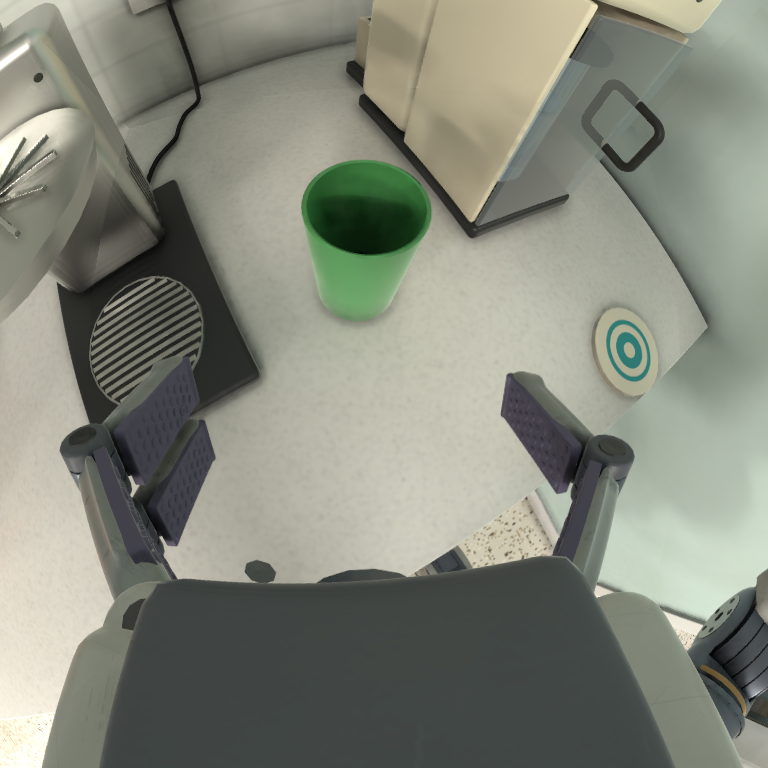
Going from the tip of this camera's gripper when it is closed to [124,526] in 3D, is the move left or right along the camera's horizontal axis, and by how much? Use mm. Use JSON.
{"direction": "left", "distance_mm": 35}

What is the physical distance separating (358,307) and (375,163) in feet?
0.347

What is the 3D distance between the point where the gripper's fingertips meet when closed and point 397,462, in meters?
0.171

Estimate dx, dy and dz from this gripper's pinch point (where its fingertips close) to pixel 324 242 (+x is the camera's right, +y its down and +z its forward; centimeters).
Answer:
(-2.2, -8.6, 6.4)

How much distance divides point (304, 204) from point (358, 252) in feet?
0.386

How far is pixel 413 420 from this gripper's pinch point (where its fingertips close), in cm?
17.4

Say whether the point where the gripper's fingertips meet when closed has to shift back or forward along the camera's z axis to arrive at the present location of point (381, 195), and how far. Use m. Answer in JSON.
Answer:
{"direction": "forward", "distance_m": 0.110}

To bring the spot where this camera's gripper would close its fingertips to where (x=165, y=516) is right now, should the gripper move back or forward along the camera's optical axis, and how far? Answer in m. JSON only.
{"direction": "back", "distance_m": 0.038}

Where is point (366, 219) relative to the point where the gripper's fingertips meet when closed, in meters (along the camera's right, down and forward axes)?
(-0.003, -0.135, 0.139)

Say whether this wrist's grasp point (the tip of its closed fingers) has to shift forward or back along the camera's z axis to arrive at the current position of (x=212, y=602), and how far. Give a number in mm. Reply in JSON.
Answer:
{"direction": "back", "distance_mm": 113}

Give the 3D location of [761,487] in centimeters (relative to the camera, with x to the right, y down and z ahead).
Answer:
(58.6, 16.1, 35.9)

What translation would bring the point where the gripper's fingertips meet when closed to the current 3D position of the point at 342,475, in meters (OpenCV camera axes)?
(-0.021, 0.063, 0.154)

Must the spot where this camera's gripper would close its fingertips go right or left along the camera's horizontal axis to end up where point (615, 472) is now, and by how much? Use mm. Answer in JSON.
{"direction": "right", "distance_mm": 72}

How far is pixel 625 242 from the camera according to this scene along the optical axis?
1.232ft

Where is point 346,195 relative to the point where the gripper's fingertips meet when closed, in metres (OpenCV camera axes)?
(-0.015, -0.140, 0.109)

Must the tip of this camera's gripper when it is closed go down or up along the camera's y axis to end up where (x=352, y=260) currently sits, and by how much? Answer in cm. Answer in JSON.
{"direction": "up", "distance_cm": 7.7}

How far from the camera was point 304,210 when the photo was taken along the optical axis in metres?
0.199

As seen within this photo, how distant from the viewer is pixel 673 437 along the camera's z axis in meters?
0.525

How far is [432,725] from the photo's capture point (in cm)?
1.3

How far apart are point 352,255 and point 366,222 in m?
0.095
